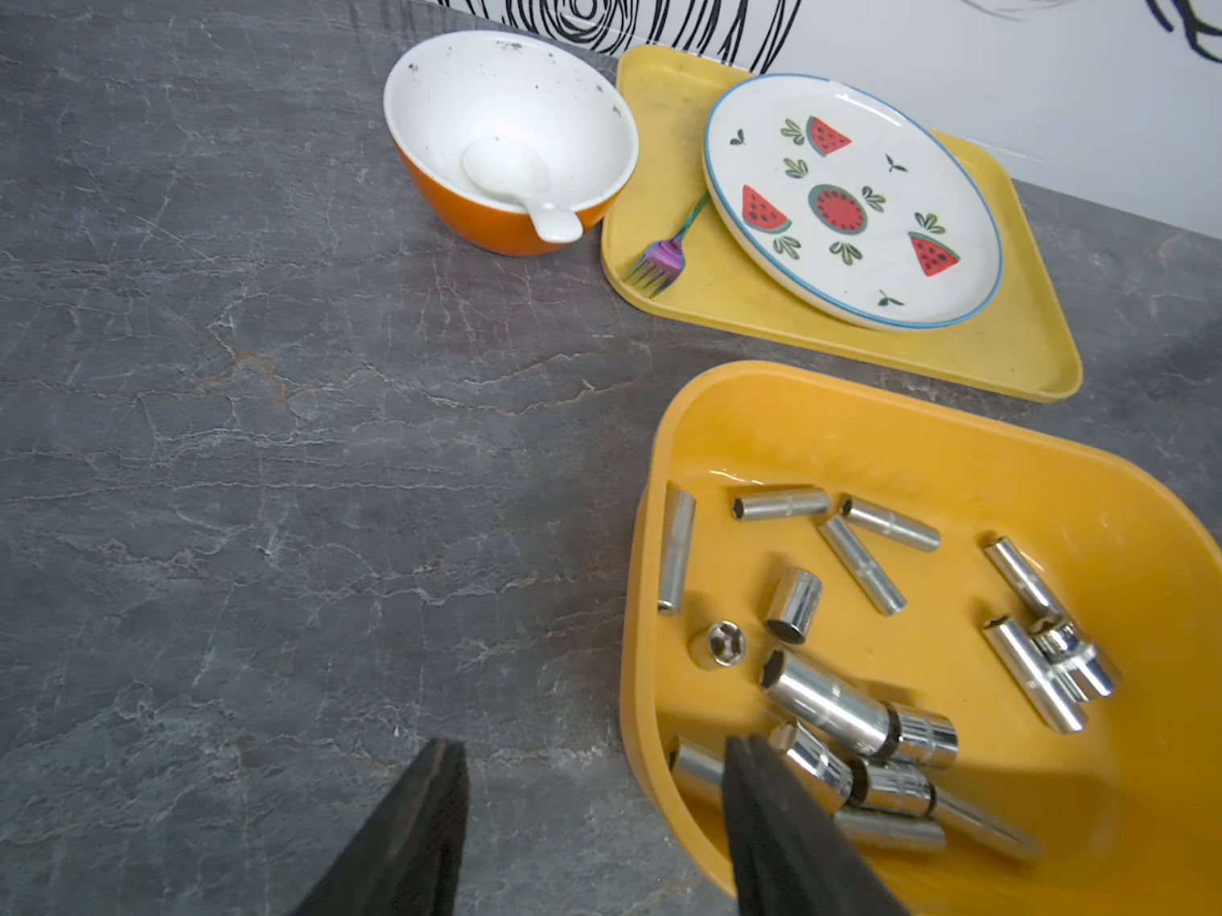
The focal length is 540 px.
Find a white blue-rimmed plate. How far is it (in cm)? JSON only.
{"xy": [853, 208], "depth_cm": 35.4}
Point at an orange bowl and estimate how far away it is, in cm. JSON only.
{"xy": [472, 88], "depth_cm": 28.0}
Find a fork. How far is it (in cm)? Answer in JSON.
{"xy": [660, 264], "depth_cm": 30.1}
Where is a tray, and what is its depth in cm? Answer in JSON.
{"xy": [1009, 352], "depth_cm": 33.9}
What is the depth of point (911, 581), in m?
0.256
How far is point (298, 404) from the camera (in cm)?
23.1
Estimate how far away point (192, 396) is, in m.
0.222
